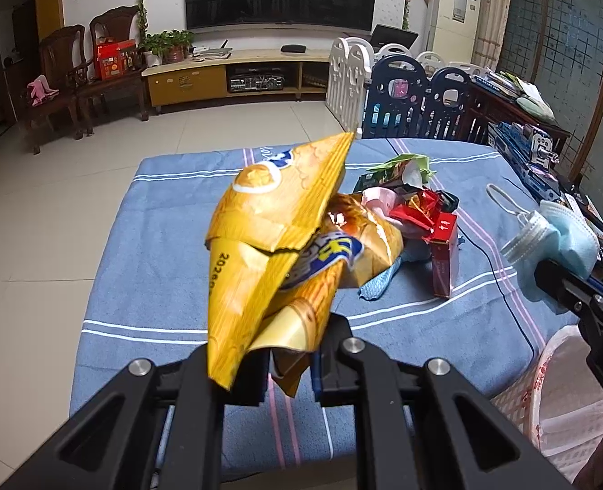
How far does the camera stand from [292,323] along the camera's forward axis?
0.075 meters

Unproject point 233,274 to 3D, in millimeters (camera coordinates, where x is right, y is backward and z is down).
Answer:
(-19, -74, 8)

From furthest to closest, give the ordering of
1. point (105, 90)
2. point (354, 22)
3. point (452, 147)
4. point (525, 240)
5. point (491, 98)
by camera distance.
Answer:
point (354, 22) → point (105, 90) → point (491, 98) → point (452, 147) → point (525, 240)

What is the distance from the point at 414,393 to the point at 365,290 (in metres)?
0.257

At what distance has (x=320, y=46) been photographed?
81.12 inches

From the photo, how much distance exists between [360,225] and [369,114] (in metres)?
1.507

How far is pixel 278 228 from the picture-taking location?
0.081 meters

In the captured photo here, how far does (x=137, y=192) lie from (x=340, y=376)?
1.583 feet

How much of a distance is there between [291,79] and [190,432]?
2.325 meters

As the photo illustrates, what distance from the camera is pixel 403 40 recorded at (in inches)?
78.16

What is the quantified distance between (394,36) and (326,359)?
112.02 inches

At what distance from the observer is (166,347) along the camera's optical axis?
0.841ft

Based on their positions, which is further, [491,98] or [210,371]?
[491,98]

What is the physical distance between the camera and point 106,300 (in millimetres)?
282

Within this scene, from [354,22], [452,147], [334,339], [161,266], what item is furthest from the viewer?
[354,22]

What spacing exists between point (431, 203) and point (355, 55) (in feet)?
4.621

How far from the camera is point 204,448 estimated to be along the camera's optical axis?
43 mm

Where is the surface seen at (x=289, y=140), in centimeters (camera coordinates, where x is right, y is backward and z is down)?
(-6.8, -159.0, -62.7)

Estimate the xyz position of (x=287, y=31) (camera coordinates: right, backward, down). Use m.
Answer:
(-0.100, -1.904, -1.841)

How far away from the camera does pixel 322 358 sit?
7.7 centimetres

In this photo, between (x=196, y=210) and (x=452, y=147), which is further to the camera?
(x=452, y=147)

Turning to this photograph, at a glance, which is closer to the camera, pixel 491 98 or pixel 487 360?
pixel 487 360

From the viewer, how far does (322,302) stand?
0.270 feet
